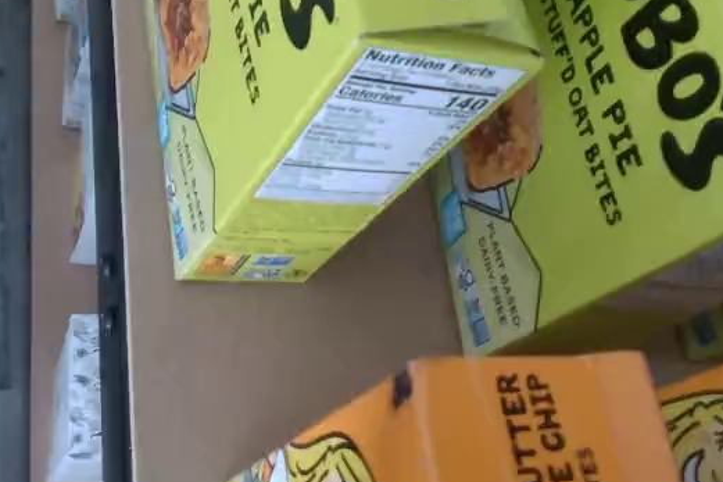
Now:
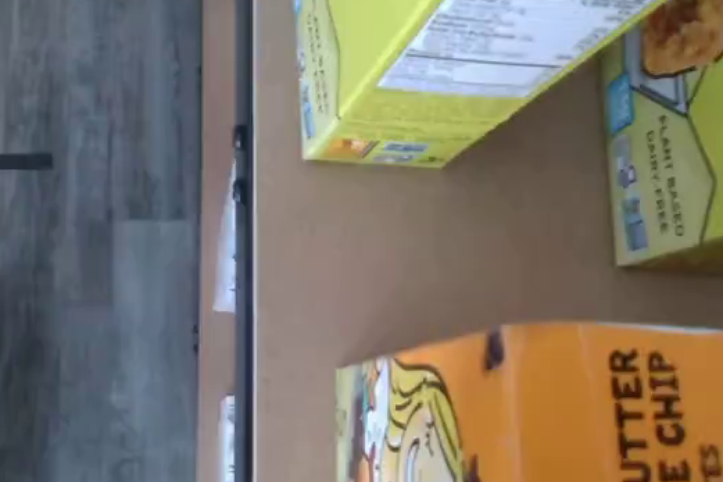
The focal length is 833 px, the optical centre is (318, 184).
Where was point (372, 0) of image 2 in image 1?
[248, 119]
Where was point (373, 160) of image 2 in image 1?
[243, 276]
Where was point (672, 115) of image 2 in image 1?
[498, 222]
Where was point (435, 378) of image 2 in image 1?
[341, 440]
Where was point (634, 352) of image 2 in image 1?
[515, 375]
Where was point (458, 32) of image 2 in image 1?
[329, 141]
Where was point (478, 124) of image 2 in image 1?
[340, 232]
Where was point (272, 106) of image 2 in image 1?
[143, 231]
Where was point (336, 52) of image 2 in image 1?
[211, 171]
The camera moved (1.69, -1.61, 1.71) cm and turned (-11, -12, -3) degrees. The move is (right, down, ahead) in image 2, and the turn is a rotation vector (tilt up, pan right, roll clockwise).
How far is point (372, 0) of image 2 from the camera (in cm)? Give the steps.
Match in image 1: (248, 119)
Lens distortion: small
Without the rotation = (248, 119) rotated by (11, 12, 3) degrees = (432, -47)
Parallax in x = 432 - 372 = 60 px
Pixels from centre = 432 - 318 = 114 px
Depth = (focal length * move right - pixels from centre * move ahead) / parallax = (833 * 1.69 - 114 * 1.71) / 60 = (1407.77 - 194.94) / 60 = 1212.83 / 60 = 20.2 cm
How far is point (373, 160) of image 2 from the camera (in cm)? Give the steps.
Match in image 1: (243, 276)
Lens distortion: small
Without the rotation = (243, 276) rotated by (11, 12, 3) degrees = (418, 116)
Parallax in x = 418 - 373 = 45 px
Pixels from centre = 418 - 318 = 100 px
Depth = (focal length * move right - pixels from centre * move ahead) / parallax = (833 * 1.69 - 100 * 1.71) / 45 = (1407.77 - 171) / 45 = 1236.77 / 45 = 27.5 cm
